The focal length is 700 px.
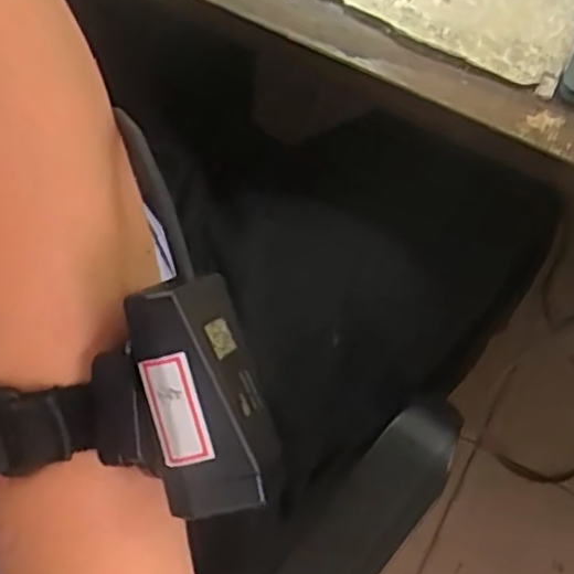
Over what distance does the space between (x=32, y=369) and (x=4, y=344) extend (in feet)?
0.035

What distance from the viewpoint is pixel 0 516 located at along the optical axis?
8.75 inches

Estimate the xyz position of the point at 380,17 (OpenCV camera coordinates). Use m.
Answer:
(0.046, -0.132, 0.351)

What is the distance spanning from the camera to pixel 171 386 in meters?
0.199

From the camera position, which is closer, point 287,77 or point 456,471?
point 287,77

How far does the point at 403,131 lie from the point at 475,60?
0.052 m

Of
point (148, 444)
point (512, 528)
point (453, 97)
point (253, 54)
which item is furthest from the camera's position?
point (512, 528)

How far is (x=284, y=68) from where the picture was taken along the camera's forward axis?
381mm

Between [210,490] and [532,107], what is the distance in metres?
0.239

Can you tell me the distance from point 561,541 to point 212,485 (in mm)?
829

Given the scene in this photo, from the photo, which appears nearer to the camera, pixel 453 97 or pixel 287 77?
pixel 453 97

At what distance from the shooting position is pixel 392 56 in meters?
0.347

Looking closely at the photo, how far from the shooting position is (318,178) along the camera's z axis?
435 mm

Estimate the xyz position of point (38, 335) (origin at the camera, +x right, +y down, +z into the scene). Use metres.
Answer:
(-0.074, 0.015, 0.212)

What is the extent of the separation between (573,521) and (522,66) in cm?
74.3

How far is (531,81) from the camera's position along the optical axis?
338 mm

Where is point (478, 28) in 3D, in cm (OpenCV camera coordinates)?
(9.3, -12.5, 34.2)

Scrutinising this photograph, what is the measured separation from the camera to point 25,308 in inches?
8.25

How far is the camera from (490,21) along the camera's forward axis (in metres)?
0.348

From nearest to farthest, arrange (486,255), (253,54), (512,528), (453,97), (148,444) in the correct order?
(148,444)
(453,97)
(253,54)
(486,255)
(512,528)

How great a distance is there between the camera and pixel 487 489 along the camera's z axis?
0.914 meters

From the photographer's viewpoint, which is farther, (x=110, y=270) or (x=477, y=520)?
(x=477, y=520)

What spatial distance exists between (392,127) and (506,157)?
0.065 m
